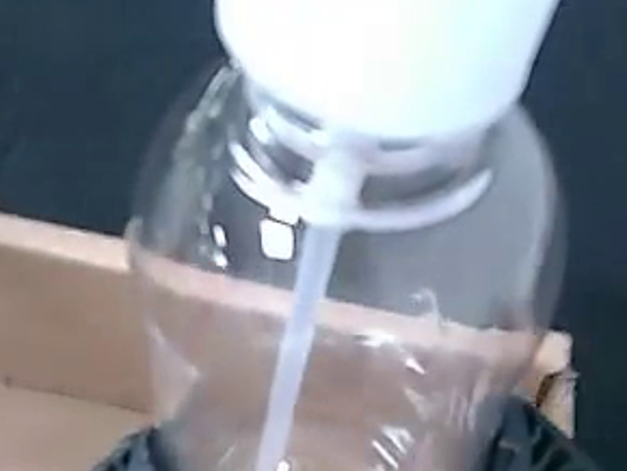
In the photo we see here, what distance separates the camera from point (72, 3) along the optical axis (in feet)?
0.820

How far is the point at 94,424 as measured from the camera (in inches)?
7.61

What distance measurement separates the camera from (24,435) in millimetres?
191

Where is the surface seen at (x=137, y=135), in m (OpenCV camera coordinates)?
(-0.040, -0.023, 0.229)

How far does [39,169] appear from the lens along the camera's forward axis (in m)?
0.223

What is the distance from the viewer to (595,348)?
0.679 ft

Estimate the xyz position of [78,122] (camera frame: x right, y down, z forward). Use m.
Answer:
(-0.053, -0.026, 0.230)

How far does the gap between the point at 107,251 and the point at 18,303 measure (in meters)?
0.024

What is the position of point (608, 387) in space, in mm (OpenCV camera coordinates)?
(62, 32, 202)

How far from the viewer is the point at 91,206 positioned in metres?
0.218

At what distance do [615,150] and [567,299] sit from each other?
46 millimetres

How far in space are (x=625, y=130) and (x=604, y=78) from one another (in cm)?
1.7

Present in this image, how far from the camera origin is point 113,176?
8.76 inches

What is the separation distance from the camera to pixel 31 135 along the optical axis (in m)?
0.228

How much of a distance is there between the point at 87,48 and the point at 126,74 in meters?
0.012

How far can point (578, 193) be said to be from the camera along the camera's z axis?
23.1 cm

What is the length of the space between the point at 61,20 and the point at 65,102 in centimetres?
2.6
